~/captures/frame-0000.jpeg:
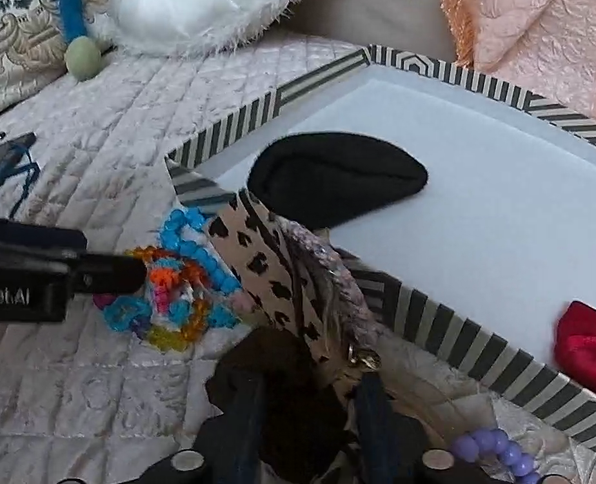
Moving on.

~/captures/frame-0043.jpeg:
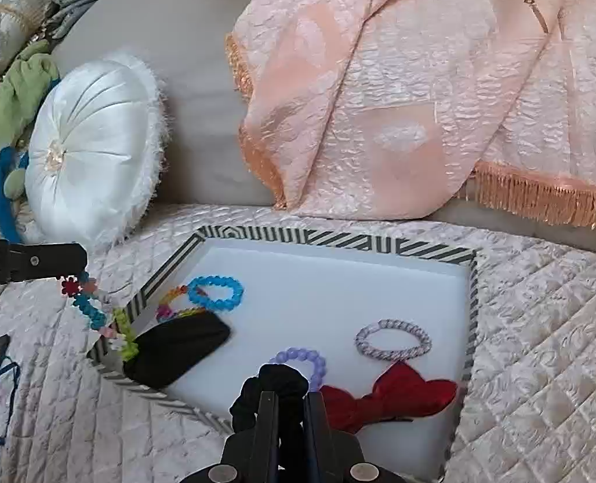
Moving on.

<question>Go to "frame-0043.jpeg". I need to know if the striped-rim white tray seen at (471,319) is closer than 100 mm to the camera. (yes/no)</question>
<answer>No.</answer>
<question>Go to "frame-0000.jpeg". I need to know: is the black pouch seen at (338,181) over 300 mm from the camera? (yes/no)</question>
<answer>No.</answer>
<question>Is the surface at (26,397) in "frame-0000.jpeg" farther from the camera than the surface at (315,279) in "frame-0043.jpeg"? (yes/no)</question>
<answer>No.</answer>
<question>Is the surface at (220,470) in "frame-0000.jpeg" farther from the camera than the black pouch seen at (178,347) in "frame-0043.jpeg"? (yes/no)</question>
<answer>No.</answer>
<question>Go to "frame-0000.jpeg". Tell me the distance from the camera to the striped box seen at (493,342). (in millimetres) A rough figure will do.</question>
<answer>About 122 mm.</answer>
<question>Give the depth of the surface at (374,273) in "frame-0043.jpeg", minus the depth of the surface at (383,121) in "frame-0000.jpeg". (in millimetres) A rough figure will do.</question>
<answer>74 mm.</answer>
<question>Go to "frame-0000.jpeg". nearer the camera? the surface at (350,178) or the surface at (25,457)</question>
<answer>The surface at (25,457).</answer>
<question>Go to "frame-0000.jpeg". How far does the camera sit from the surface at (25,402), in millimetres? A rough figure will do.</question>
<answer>About 149 mm.</answer>
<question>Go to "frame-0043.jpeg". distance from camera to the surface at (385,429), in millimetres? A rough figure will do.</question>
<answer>About 220 mm.</answer>
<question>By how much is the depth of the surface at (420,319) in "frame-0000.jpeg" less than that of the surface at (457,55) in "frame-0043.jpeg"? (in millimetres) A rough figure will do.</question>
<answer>188 mm.</answer>
